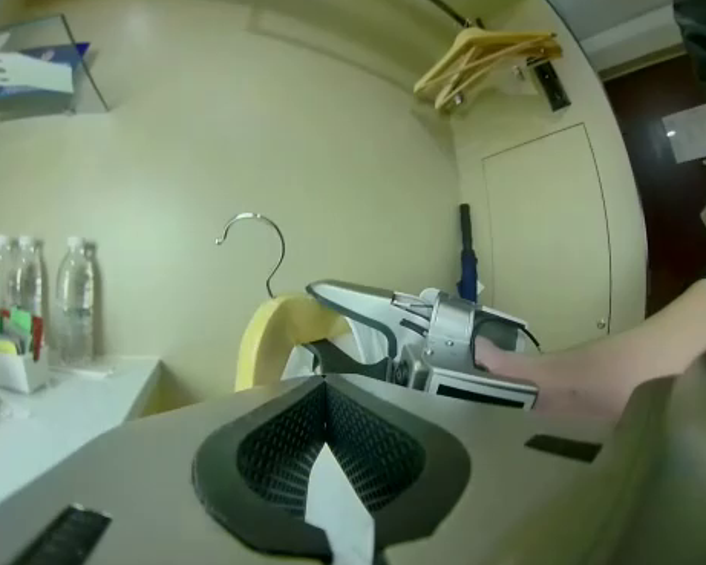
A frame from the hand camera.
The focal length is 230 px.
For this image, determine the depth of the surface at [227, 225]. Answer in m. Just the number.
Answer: 0.404
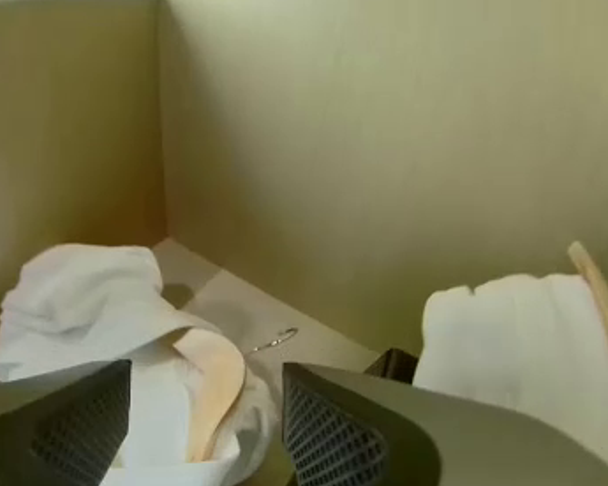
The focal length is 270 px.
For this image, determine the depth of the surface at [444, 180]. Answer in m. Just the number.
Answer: 0.339
